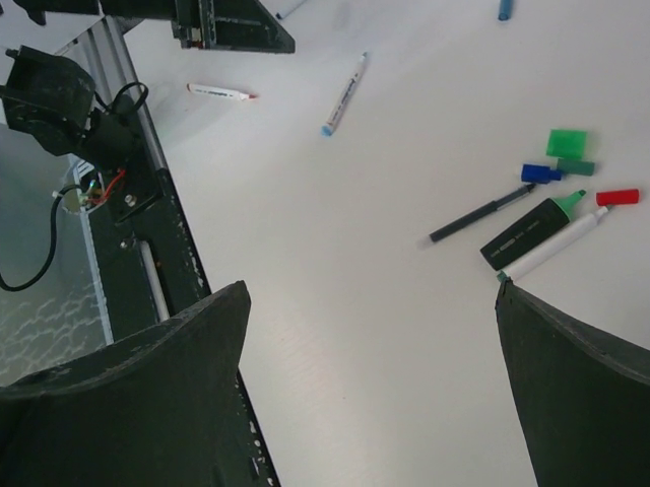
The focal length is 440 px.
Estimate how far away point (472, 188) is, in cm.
40.7
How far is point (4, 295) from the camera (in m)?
0.55
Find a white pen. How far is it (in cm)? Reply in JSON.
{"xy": [329, 127], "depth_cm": 48.0}
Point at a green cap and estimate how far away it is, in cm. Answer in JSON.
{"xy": [571, 166], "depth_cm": 37.6}
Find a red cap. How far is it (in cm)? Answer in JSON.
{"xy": [625, 197], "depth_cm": 35.4}
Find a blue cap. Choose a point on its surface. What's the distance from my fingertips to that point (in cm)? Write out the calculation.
Where the fingertips would meet: pixel (371, 293), depth: about 14.9 cm
Blue cap: pixel (538, 175), depth: about 38.0 cm
Ahead = object depth - fingertip depth = 38.0 - 14.9 = 23.1 cm
Right of the fingertips: about 14.3 cm
Down from the fingertips: about -7.7 cm
Distance = sqrt(ahead^2 + right^2 + down^2) = sqrt(23.1^2 + 14.3^2 + (-7.7)^2) = 28.2 cm
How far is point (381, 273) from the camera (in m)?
0.40
